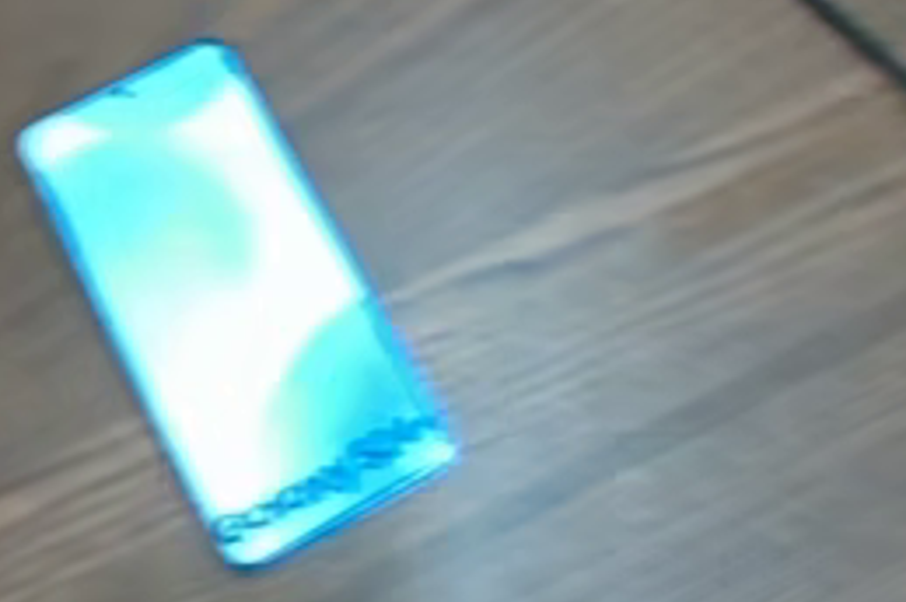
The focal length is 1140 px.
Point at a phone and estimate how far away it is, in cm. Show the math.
Position in the image: (271, 369)
Opposite edges: (116, 82), (352, 520)
Apparent size = sqrt((352 - 116)^2 + (520 - 82)^2) = 498 px
True size: about 15.7 cm
Distance from the camera = focal length * true size / apparent size = 1140 * 15.7 / 498 = 35.9 cm
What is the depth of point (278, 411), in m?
0.338
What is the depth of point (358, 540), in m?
0.336
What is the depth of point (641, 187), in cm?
36.6
